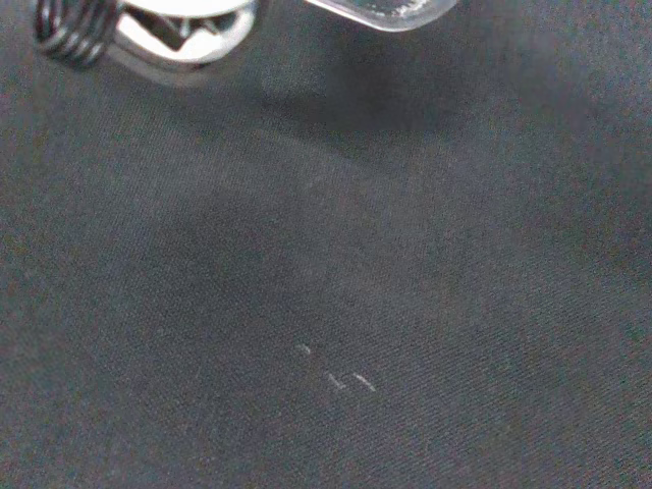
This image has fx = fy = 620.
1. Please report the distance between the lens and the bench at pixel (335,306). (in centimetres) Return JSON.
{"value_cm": 14.6}
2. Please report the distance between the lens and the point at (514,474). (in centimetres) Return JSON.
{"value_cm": 13.7}
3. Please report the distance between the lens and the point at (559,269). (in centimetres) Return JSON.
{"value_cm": 15.9}
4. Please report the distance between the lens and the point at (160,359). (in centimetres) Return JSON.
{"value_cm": 13.6}
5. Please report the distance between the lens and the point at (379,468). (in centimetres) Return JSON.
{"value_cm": 13.6}
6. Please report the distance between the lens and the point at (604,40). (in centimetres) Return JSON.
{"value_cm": 18.6}
